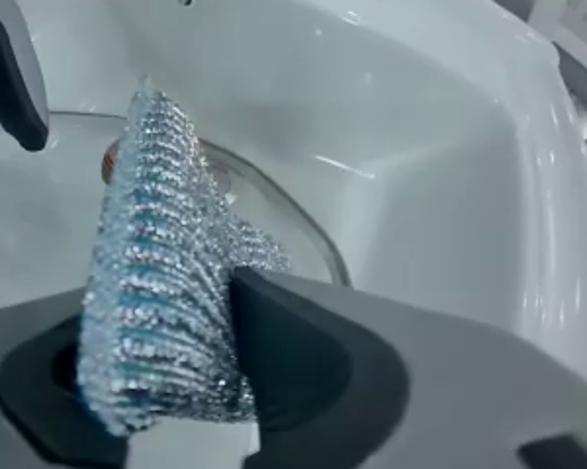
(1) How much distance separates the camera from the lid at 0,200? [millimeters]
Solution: About 186 mm.
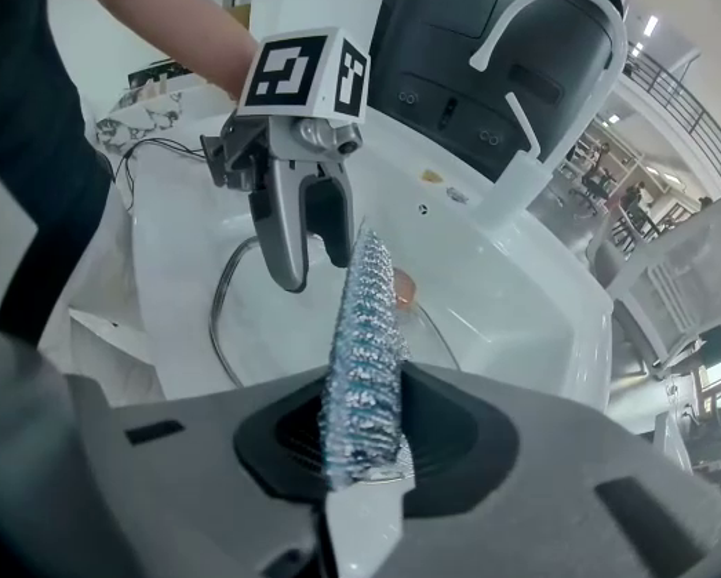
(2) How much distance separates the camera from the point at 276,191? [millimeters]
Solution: About 124 mm.
